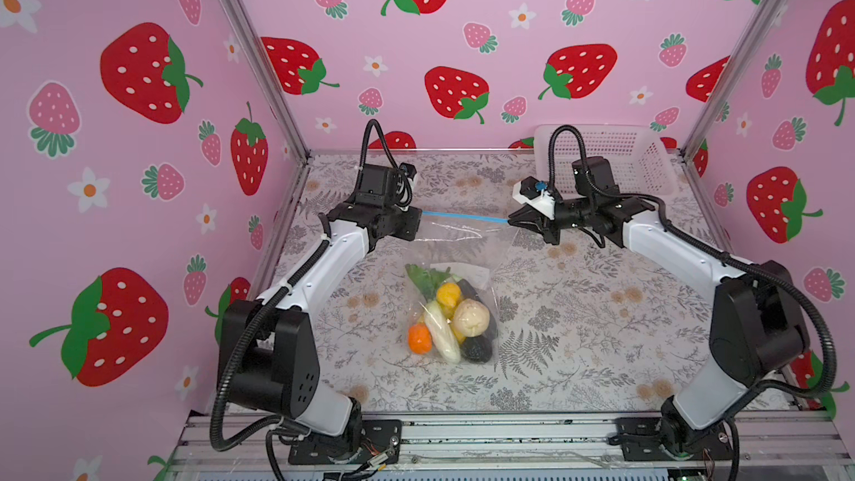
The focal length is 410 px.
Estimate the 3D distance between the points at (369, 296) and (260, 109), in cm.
56.6
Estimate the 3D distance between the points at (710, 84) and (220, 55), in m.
1.217
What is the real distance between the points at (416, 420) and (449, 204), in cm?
52.8
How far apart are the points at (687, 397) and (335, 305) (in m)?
0.721
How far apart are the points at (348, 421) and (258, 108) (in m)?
0.789
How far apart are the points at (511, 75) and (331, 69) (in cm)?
47.5
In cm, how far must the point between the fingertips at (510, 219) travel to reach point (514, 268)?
20.2
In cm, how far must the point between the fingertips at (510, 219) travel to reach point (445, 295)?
20.8
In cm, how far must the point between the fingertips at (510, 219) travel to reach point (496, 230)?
22.6
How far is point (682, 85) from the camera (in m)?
1.108
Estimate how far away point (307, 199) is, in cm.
113.2
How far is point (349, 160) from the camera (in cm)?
122.9
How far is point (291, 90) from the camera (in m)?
1.110
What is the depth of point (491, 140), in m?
1.257
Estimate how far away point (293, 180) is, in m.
1.237
